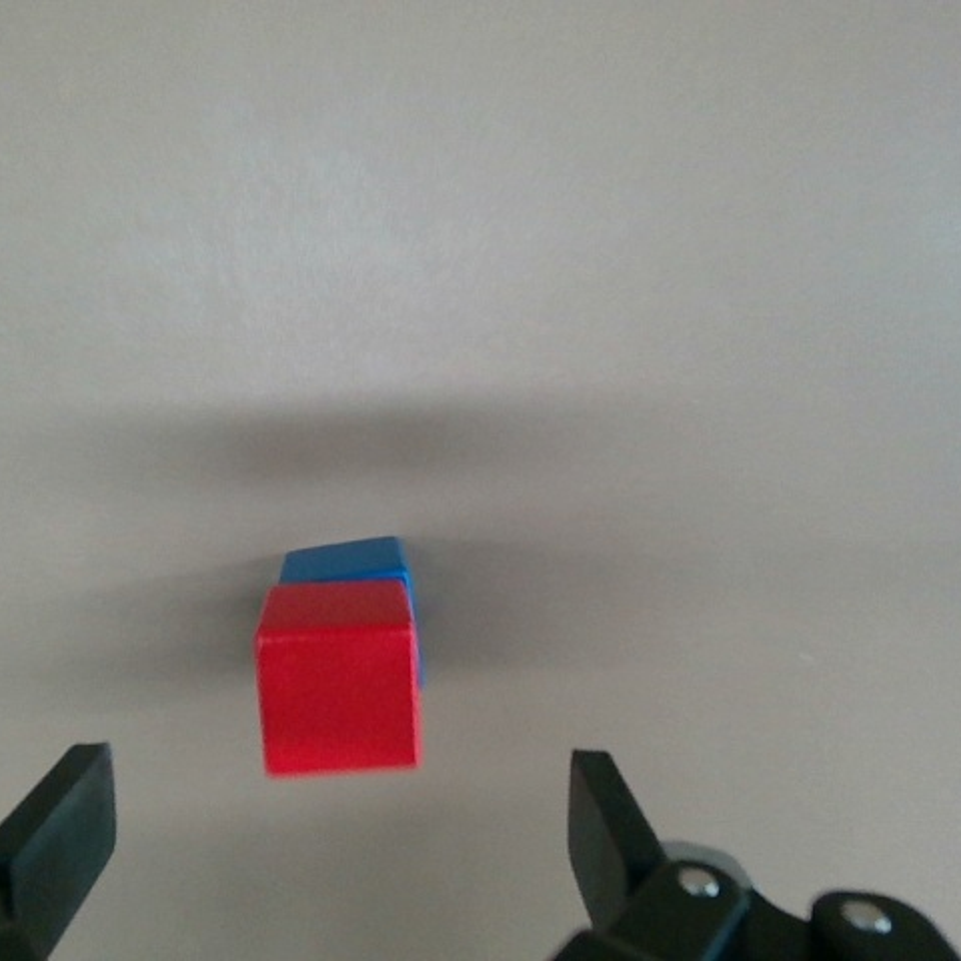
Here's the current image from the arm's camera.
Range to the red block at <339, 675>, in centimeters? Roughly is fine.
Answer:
24 centimeters
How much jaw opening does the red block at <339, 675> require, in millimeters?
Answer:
48 millimeters
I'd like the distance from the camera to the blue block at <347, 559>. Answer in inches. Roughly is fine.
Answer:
12 inches
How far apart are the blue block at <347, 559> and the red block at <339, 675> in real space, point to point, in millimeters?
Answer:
75 millimeters
